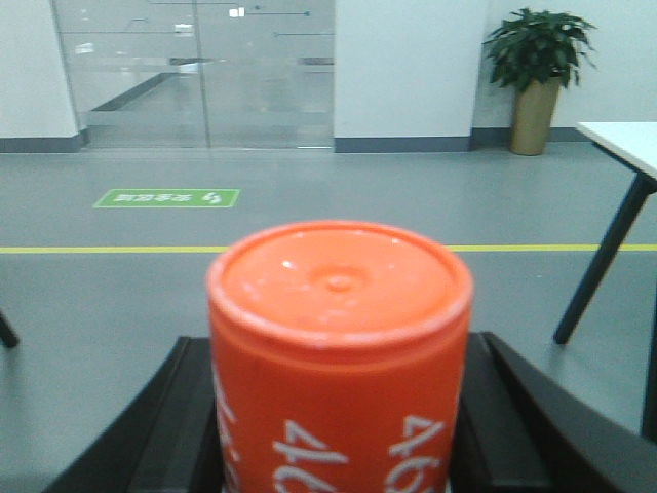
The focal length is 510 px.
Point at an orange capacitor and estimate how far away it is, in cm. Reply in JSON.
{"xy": [339, 339], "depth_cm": 7.1}
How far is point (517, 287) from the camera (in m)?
2.002
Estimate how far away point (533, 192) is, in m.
2.915
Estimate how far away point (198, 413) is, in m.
0.083
